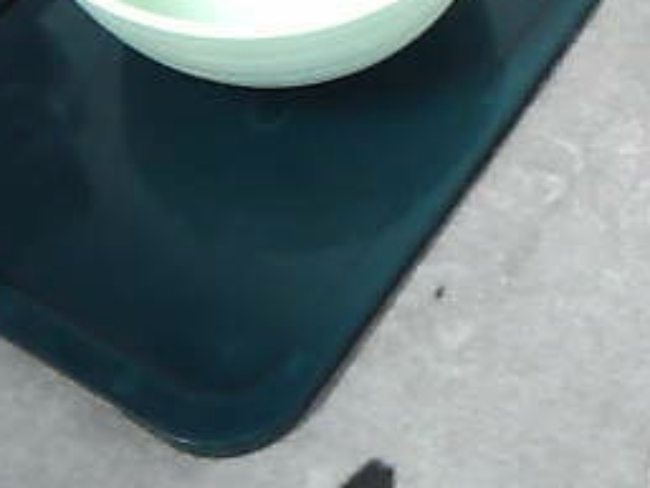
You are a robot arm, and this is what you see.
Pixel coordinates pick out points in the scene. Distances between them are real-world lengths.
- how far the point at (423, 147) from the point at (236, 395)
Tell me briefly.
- Approximately 9.0 cm.
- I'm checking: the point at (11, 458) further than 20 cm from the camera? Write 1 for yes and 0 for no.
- 1
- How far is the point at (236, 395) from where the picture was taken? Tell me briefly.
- Around 30.2 cm.
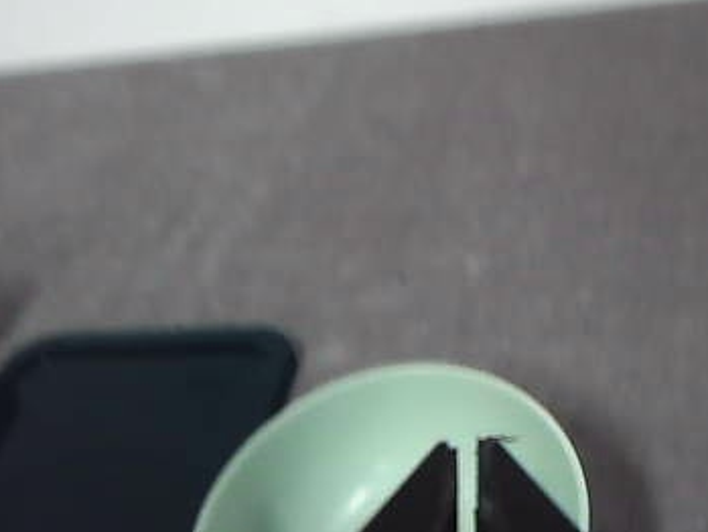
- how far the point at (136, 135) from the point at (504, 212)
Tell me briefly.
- Approximately 30.1 cm.
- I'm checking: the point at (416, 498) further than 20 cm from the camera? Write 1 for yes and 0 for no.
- 0
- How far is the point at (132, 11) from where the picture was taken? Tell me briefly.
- Around 75.9 cm.
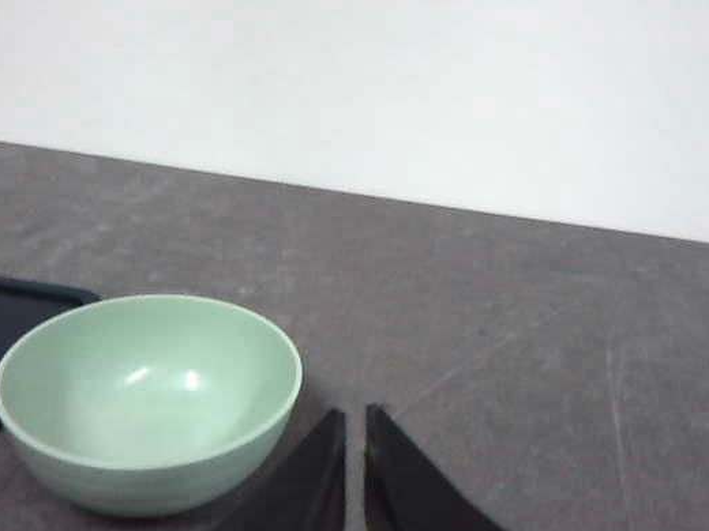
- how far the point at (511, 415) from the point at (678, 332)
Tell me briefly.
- Approximately 21.8 cm.
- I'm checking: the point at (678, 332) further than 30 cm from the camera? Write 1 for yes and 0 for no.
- 1
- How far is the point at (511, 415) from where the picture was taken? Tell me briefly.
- Around 38.1 cm.
